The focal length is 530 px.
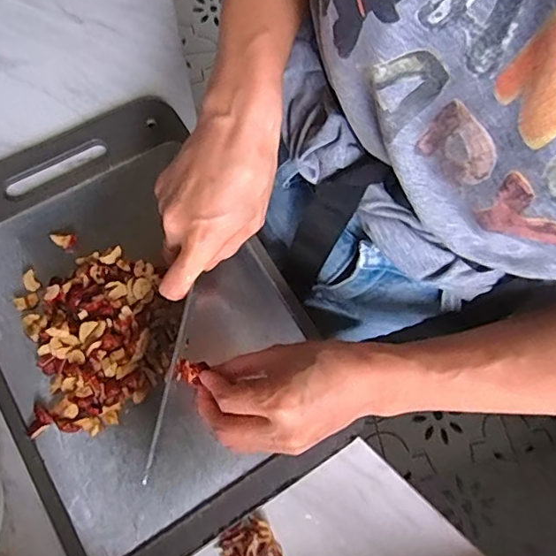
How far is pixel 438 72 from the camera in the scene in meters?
0.238

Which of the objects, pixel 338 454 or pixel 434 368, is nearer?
pixel 434 368

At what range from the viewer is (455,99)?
0.791 ft

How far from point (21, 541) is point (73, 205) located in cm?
26.4

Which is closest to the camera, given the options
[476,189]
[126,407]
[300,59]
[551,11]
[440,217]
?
[551,11]

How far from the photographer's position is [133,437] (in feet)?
1.335

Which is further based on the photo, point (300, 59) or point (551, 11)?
point (300, 59)

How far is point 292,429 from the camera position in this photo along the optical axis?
35.7cm

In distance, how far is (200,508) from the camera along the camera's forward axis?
0.405 metres

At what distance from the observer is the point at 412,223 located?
366 millimetres

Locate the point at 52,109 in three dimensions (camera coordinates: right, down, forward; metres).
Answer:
(-0.217, -0.163, 0.472)

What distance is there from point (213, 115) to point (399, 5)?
14.2cm

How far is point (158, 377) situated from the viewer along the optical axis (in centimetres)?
41.6

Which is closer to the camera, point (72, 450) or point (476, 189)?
point (476, 189)

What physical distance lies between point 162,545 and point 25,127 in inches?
14.70

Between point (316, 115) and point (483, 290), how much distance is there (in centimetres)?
16.9

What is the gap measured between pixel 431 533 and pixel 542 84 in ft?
1.182

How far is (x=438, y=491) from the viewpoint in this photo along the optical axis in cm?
117.6

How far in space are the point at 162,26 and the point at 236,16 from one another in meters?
0.237

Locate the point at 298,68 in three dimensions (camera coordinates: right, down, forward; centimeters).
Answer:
(1.4, -15.1, 37.2)

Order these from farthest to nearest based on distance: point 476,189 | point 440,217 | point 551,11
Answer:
point 440,217 → point 476,189 → point 551,11

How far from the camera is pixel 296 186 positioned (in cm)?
41.3

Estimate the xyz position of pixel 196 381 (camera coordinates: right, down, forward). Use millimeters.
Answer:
(-64, 79, 413)
